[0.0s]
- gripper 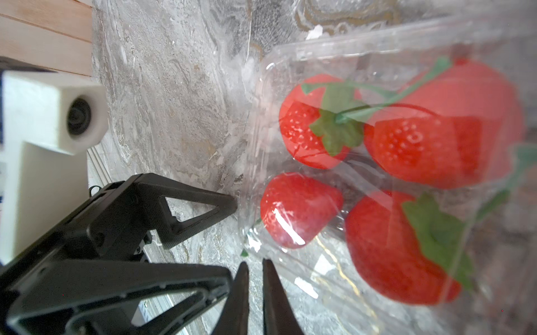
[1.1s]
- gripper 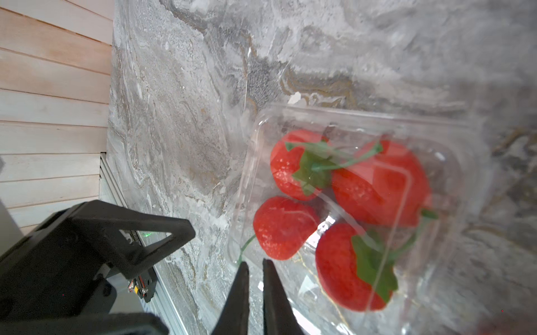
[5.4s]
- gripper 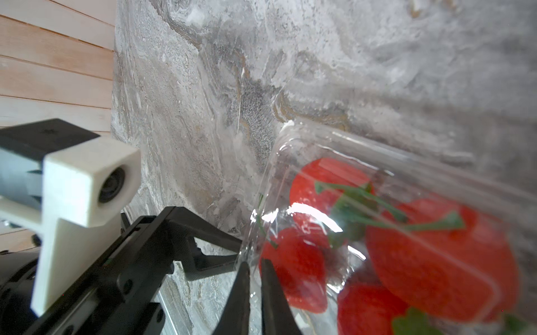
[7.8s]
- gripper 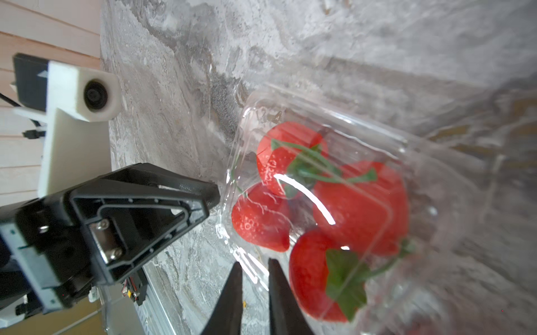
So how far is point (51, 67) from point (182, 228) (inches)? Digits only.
4.4
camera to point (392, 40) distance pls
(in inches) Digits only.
3.5
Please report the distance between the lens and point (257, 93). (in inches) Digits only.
5.7
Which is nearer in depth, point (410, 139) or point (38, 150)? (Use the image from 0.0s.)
point (410, 139)
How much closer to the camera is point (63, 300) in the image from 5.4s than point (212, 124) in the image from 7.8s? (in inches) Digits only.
3.8
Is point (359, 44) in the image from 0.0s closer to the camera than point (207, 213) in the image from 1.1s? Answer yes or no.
Yes.
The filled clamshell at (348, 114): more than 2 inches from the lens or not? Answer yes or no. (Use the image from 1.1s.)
Yes.
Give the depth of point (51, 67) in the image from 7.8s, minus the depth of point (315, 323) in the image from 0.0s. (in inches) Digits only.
-0.9
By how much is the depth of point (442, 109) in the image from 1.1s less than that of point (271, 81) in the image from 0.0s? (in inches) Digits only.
1.6
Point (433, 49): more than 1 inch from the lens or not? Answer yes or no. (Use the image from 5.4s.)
Yes.
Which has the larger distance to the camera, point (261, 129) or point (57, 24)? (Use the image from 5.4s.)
point (57, 24)
